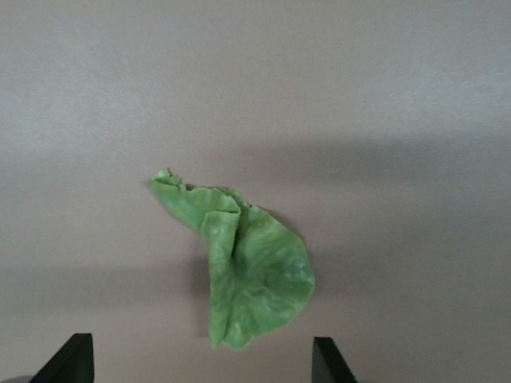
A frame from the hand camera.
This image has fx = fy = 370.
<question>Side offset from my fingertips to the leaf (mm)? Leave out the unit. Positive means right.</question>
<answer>+38</answer>
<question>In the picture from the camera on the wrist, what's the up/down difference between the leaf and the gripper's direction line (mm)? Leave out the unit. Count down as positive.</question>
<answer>-1</answer>
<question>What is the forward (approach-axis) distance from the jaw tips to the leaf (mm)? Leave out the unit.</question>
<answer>116</answer>
